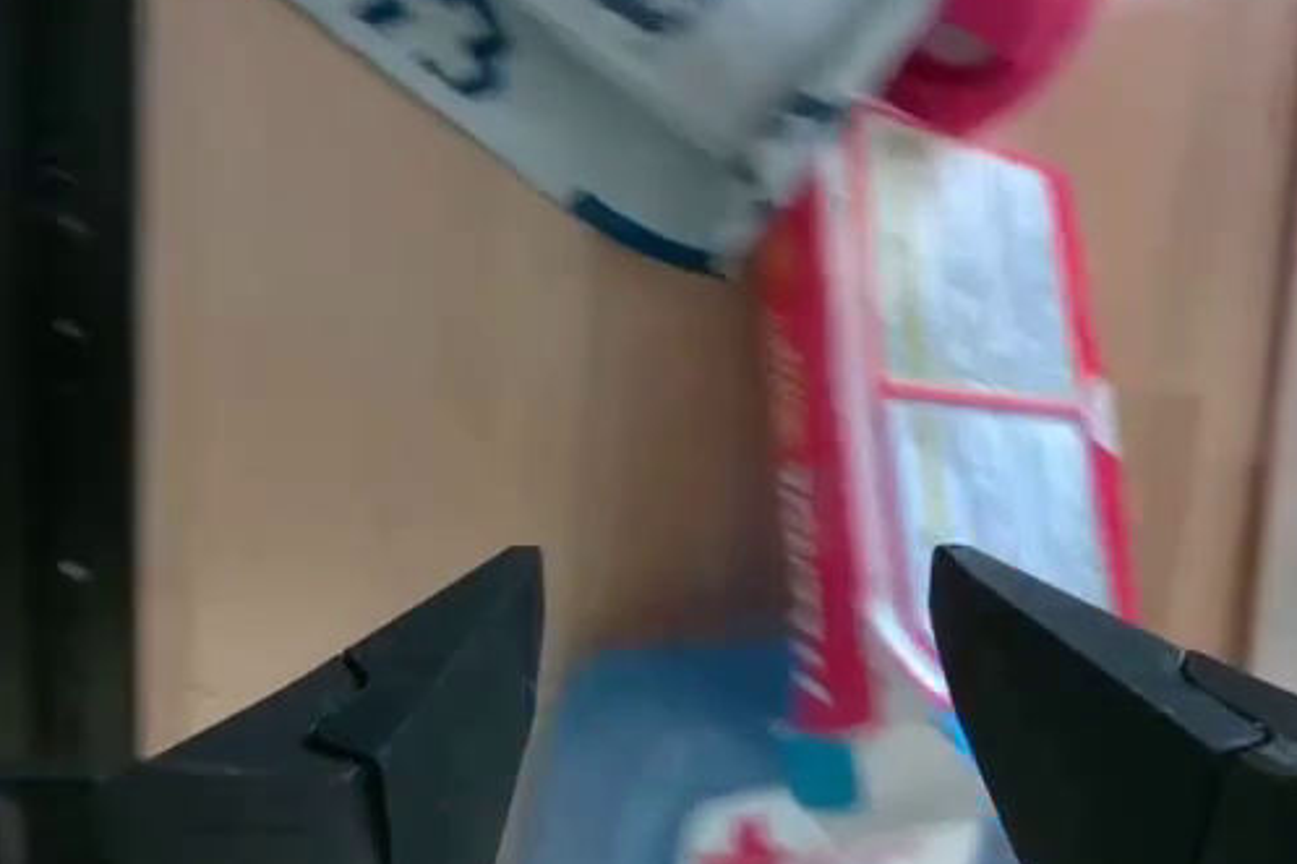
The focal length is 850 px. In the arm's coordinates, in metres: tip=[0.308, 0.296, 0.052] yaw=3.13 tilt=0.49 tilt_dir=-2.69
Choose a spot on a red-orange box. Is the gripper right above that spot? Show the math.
Red-orange box: pixel (946, 374)
Going straight down, the gripper lands at: (600, 507)
Gap right in the picture ≈ 0.053 m
Gap up in the picture ≈ 0.027 m
Picture right, in the arm's axes = (cos(yaw), sin(yaw)) = (cos(3.13), sin(3.13)) = (-1.000, 0.012)
Picture up, in the arm's axes = (-sin(yaw), cos(yaw)) = (-0.012, -1.000)
Move = gap right × picture right + gap up × picture up = 0.053 × (-1.000, 0.012) + 0.027 × (-0.012, -1.000) = (-0.053, -0.026) m
New position = tip + move = (0.308, 0.296) + (-0.053, -0.026) = (0.255, 0.270) m
Length of the move = √((-0.053)² + (-0.026)²) = 0.059 m
Lined up (within 0.02 m)? 0.059 ≥ 0.02, so no
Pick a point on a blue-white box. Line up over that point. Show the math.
Blue-white box: pixel (737, 818)
Going straight down, the gripper lands at: (600, 507)
Gap right in the picture ≈ 0.010 m
Gap up in the picture ≈ -0.046 m
Picture right, in the arm's axes = (cos(yaw), sin(yaw)) = (cos(3.13), sin(3.13)) = (-1.000, 0.012)
Picture up, in the arm's axes = (-sin(yaw), cos(yaw)) = (-0.012, -1.000)
Move = gap right × picture right + gap up × picture up = 0.010 × (-1.000, 0.012) + (-0.046) × (-0.012, -1.000) = (-0.009, 0.046) m
New position = tip + move = (0.308, 0.296) + (-0.009, 0.046) = (0.299, 0.342) m
Length of the move = √((-0.009)² + 0.046²) = 0.047 m
Lined up to begin with (within 0.02 m)? 0.047 ≥ 0.02, so no
